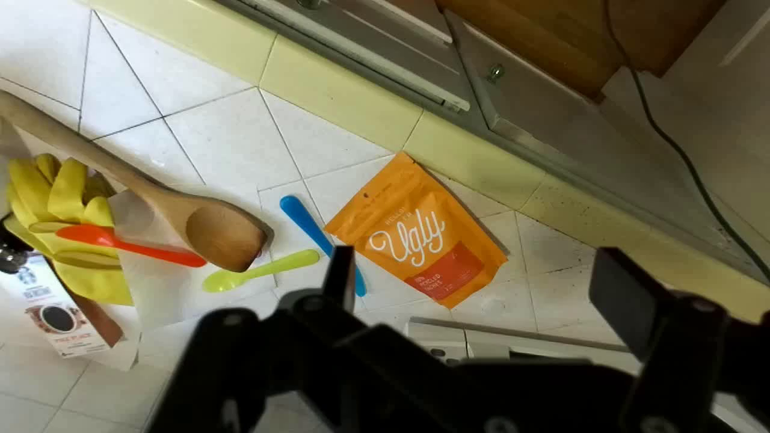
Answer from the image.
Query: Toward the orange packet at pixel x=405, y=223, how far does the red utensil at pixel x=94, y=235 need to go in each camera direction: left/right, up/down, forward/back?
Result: right by 13.2 inches, up by 0.5 inches and forward by 0.6 inches
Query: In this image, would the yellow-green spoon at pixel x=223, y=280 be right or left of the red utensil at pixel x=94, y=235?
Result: right
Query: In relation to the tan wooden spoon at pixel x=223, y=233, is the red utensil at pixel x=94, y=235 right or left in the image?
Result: left
